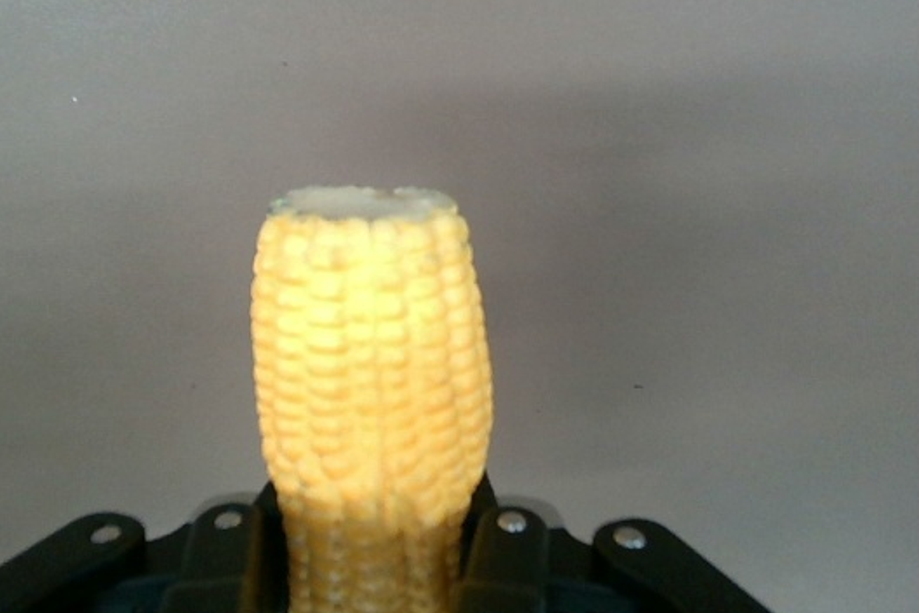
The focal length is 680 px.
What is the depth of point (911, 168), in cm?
31.8
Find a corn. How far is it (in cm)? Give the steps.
Location: (371, 359)
Endpoints: (260, 420), (492, 406)
Apparent size = √((492 - 260)² + (420 - 406)²) = 232 px
True size ≈ 4.3 cm
Distance = focal length · true size / apparent size = 680 · 4.3 / 232 = 12.6 cm
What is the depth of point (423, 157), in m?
0.29
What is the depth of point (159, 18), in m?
0.26
